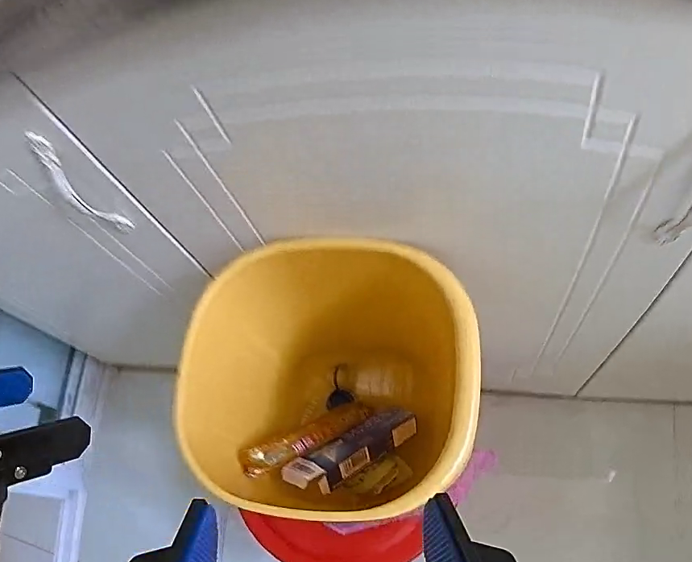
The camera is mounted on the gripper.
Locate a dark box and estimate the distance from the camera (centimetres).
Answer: (366,444), 46.8 centimetres
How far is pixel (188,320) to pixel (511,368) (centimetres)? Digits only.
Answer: 42.7
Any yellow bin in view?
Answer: Yes.
